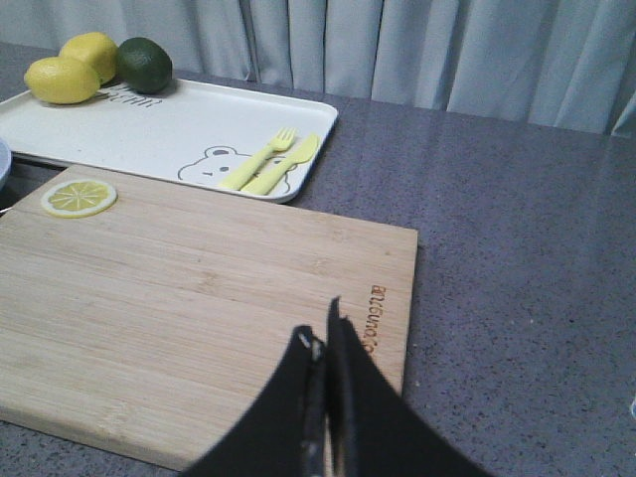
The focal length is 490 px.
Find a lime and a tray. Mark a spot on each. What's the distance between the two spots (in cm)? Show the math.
Lime: at (144, 65), depth ≈ 63.1 cm
Tray: at (191, 133), depth ≈ 57.9 cm
Difference in the image plane ≈ 12.1 cm
Depth difference = 63.1 − 57.9 = 5.2 cm
Distance = √(difference in the image plane² + depth difference²) = √(12.1² + 5.2²) = 13.2 cm
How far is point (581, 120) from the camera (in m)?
0.681
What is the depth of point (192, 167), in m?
0.510
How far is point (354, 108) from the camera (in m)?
0.700
